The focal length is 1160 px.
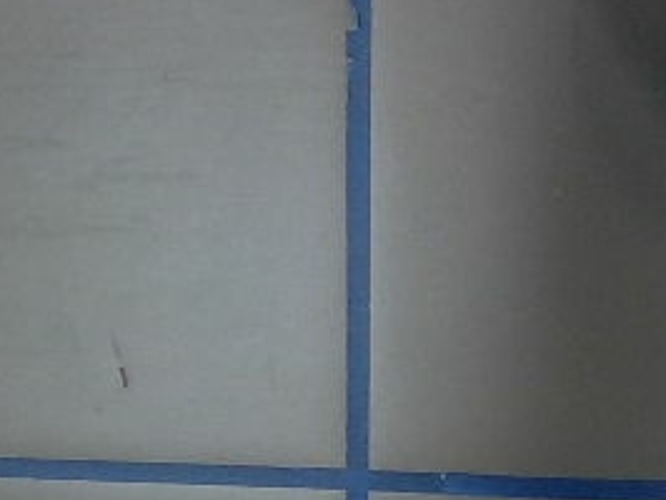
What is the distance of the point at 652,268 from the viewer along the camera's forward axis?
0.47 meters

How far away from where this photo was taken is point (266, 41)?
461mm

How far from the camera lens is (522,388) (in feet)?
1.59

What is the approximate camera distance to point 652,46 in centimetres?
44.7

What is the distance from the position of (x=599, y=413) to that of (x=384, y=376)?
91mm

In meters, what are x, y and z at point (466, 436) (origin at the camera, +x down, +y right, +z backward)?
(0.079, 0.057, -0.493)

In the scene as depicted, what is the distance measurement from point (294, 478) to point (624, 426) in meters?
0.14

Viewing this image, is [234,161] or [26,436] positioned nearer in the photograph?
[234,161]

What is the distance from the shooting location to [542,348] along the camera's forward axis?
0.48 metres

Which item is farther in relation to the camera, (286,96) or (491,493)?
(491,493)

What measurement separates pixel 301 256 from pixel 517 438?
0.12 meters

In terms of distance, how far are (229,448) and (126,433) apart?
46mm

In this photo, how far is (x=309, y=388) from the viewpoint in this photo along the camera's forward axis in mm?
496

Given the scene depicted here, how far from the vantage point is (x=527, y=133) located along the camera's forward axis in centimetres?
46.0

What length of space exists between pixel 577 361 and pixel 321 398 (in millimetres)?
108

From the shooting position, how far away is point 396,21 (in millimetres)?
454

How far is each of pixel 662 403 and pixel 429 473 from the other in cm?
10.2

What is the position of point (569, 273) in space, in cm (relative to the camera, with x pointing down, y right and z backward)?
(1.0, 9.6, -47.2)

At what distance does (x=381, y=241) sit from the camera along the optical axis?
0.48 meters

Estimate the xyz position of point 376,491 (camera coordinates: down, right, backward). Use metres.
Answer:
(0.105, 0.019, -0.504)
